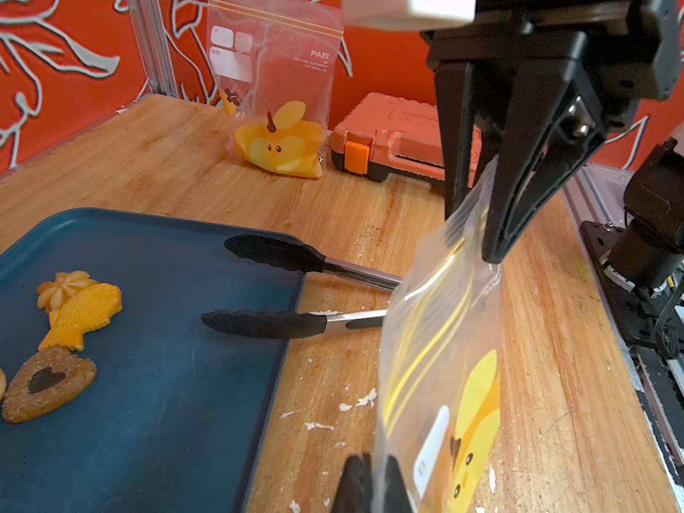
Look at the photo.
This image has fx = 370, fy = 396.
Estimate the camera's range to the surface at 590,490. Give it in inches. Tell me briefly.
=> The surface at 590,490 is at a depth of 9.6in.
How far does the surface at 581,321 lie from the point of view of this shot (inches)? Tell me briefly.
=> Measured from the camera, the surface at 581,321 is 14.1in away.
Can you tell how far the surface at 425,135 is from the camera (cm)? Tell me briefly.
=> From the lens, the surface at 425,135 is about 52.1cm away.
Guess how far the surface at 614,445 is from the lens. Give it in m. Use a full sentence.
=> The surface at 614,445 has a depth from the camera of 0.267m.
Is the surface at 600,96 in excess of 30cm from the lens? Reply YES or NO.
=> NO
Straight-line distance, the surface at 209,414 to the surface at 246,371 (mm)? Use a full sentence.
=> The segment joining the surface at 209,414 and the surface at 246,371 has a length of 39mm.
